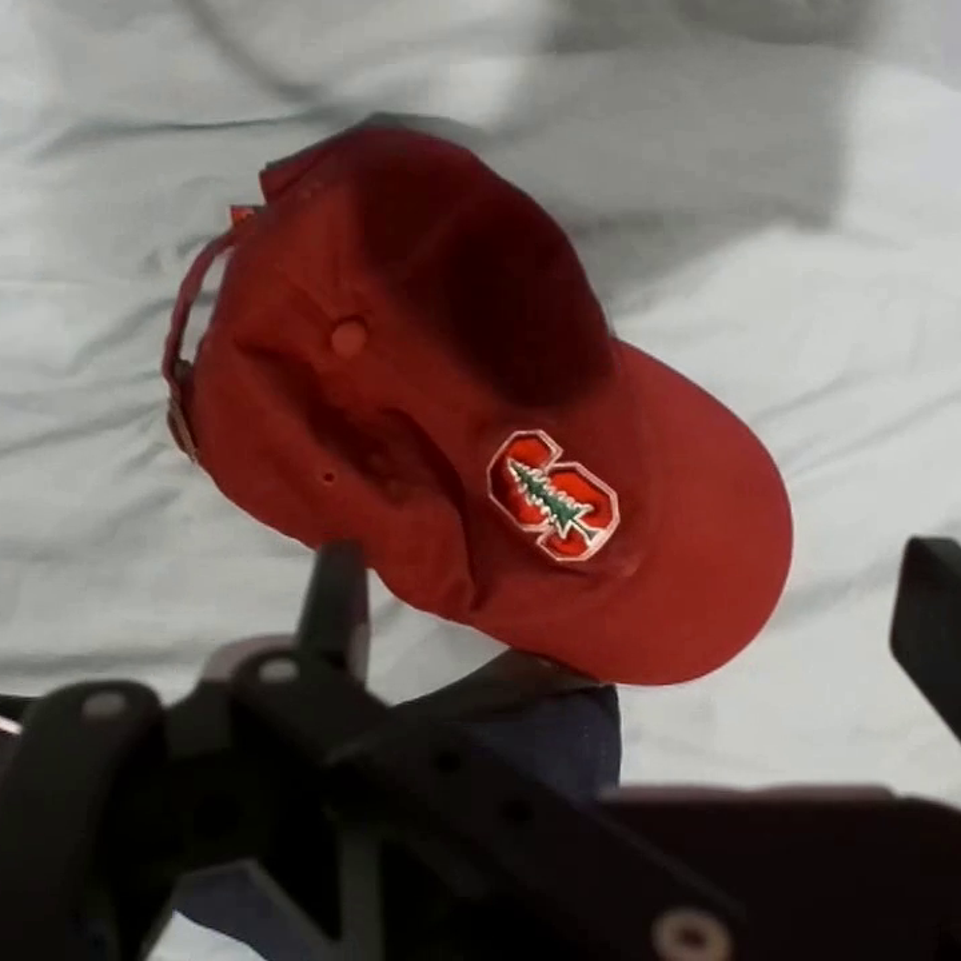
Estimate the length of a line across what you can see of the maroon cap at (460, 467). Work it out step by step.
Real size ≈ 13.2 cm
Endpoints: (379, 576), (593, 291)
Size in pixels = sqrt((593 - 379)^2 + (576 - 291)^2) = 356 px
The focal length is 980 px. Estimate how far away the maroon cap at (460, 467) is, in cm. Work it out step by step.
Distance = focal length * real size / size in pixels = 980 * 13.2 / 356 = 36.3 cm
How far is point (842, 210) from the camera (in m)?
0.39
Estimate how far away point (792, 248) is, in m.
0.39
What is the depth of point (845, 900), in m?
0.08
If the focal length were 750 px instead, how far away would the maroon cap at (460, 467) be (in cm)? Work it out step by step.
Distance = focal length * real size / size in pixels = 750 * 13.2 / 356 = 27.8 cm
